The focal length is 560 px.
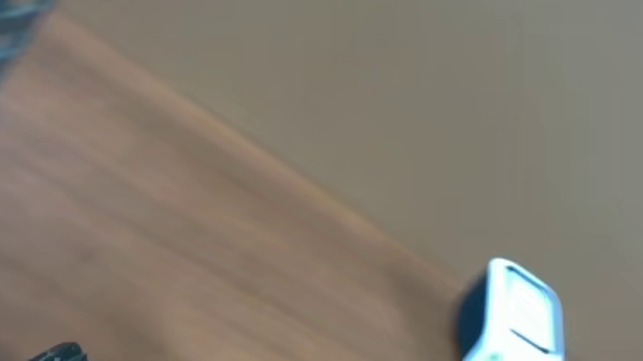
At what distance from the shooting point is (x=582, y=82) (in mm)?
562

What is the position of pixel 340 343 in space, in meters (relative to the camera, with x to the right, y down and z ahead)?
(0.016, 0.131, 0.445)

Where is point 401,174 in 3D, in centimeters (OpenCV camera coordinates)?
(9.4, -0.7, 63.2)

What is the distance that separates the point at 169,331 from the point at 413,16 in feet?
1.249

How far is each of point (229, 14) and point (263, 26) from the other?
3.6 centimetres

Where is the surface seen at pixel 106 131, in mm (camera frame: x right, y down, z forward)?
(-178, -41, 485)

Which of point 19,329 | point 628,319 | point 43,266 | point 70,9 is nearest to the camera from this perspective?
point 19,329

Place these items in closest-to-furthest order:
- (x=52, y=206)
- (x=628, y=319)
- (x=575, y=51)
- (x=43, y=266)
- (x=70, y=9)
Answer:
1. (x=43, y=266)
2. (x=52, y=206)
3. (x=575, y=51)
4. (x=70, y=9)
5. (x=628, y=319)

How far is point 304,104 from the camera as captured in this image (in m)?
0.613

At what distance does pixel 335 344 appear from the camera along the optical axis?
43.9 centimetres

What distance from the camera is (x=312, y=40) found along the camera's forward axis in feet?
1.909

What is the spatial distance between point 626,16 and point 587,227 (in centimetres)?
24.7

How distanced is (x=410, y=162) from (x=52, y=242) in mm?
381

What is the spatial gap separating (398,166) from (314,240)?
0.145 m

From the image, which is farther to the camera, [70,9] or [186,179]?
[70,9]

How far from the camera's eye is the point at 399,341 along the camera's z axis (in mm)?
498

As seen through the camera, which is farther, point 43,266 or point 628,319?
point 628,319

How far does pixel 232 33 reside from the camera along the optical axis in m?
0.590

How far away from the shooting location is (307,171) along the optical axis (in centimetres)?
64.5

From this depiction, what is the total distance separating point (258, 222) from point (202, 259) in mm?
96

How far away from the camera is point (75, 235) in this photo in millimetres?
372

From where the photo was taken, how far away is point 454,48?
56.6 cm

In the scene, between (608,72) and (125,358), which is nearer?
(125,358)
